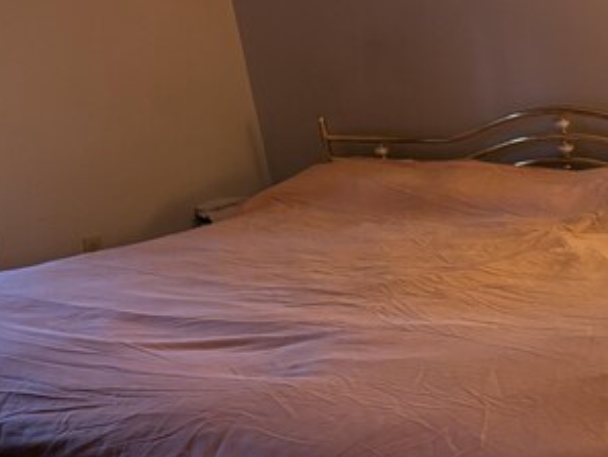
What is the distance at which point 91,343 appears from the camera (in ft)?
6.84

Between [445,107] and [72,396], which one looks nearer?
[72,396]

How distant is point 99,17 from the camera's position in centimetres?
350

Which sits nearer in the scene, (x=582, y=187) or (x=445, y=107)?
(x=582, y=187)

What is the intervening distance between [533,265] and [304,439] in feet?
3.61

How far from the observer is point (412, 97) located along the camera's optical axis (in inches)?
139

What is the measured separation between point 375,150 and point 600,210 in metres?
1.22

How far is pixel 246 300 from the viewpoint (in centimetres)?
235

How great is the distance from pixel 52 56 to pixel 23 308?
49.1 inches

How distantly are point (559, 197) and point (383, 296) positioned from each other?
2.85 feet

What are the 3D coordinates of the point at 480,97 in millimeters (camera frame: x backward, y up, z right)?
(-3340, 477, 641)

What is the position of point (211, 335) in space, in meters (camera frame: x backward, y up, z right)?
(-2.08, -0.23, -0.20)

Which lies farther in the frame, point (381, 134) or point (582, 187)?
point (381, 134)

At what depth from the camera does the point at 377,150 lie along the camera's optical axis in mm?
3692

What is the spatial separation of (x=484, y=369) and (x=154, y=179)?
7.68 ft

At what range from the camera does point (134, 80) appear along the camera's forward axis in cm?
364

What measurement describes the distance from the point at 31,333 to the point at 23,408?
412mm

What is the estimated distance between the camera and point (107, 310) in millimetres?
2340

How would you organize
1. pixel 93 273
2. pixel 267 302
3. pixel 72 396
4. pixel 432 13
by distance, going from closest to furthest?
pixel 72 396
pixel 267 302
pixel 93 273
pixel 432 13

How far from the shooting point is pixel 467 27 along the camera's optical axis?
3.27 m

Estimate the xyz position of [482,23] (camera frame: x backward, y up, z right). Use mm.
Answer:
(-3233, 722, 628)

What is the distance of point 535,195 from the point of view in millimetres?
2881

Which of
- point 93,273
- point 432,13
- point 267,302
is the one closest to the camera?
point 267,302
